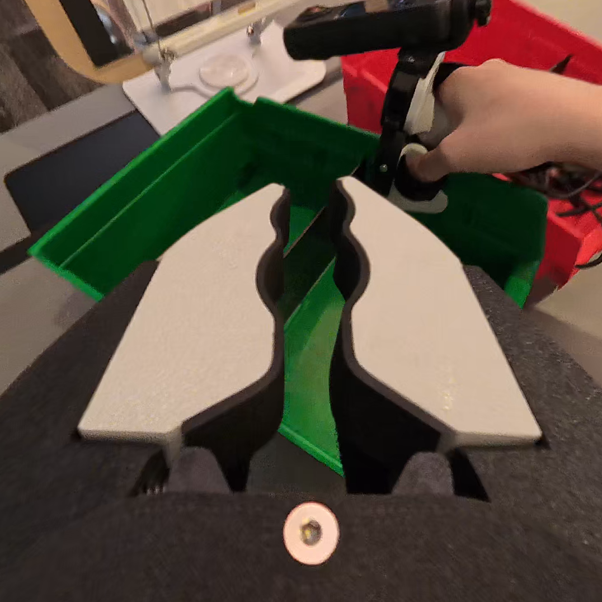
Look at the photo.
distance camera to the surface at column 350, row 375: 75 mm.
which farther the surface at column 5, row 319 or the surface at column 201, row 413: The surface at column 5, row 319.
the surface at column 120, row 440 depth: 68 mm.
